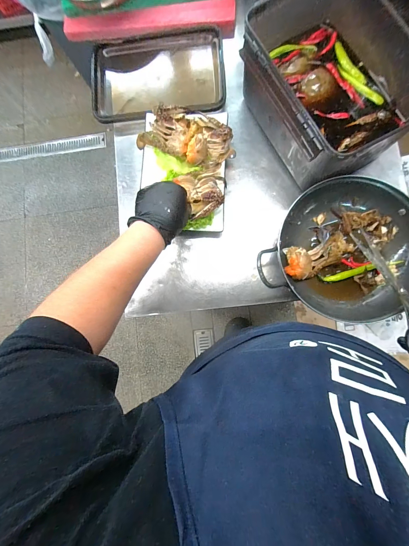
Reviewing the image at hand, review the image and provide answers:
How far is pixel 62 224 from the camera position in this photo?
136.6 cm

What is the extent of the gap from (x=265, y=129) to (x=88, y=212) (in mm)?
1140

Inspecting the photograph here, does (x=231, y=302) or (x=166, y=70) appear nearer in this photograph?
(x=231, y=302)

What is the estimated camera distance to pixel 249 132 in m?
0.529

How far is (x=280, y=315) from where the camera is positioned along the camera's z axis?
120.5 cm

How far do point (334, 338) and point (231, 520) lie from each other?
27.8cm

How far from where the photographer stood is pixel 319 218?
19.19 inches

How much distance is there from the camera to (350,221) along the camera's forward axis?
1.556 feet

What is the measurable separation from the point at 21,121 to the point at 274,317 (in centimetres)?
186.3

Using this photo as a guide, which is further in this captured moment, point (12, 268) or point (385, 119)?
point (12, 268)

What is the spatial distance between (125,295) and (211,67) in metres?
0.542

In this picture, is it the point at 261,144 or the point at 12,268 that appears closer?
the point at 261,144

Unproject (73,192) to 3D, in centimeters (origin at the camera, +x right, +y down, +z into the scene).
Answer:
(-73.4, -45.0, 138.9)

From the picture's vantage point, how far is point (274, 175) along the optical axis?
1.723 feet

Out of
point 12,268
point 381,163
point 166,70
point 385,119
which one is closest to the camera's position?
point 385,119

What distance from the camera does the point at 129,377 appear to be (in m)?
1.229

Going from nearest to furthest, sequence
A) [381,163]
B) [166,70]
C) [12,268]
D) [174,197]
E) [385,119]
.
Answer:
[174,197] → [385,119] → [381,163] → [166,70] → [12,268]

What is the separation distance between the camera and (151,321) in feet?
4.109

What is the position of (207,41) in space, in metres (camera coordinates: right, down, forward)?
(0.007, -0.517, 0.554)

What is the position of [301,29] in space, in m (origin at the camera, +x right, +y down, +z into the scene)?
(0.187, -0.469, 0.478)

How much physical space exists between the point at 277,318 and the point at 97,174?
1238 millimetres

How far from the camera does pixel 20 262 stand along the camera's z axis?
1391 millimetres

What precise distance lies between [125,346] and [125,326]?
0.102 m
